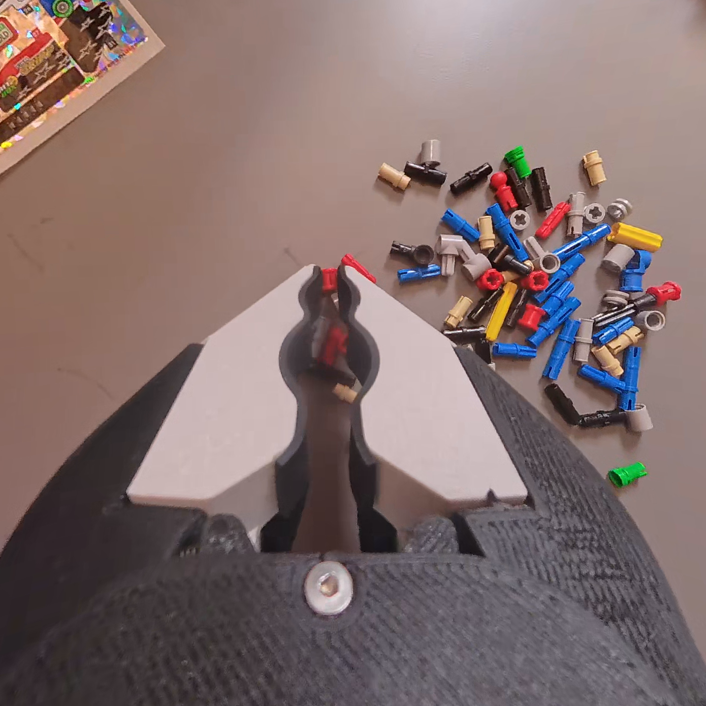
Prompt: Which of these two is further from the camera: pixel <490, 293>, pixel <54, 511>?
Response: pixel <490, 293>

Prompt: Camera-to-pixel <265, 226> range (meters)?
Response: 0.15

Prompt: Does pixel <191, 217> fall at a range of less than 0.1 m from the camera?
Response: no

Prompt: Compute the norm of the vector from pixel <490, 293> to pixel <427, 99>. (Unit: meters)
Response: 0.08

Prompt: distance pixel <70, 91> and pixel <242, 9>
(Unit: meters)
Response: 0.07

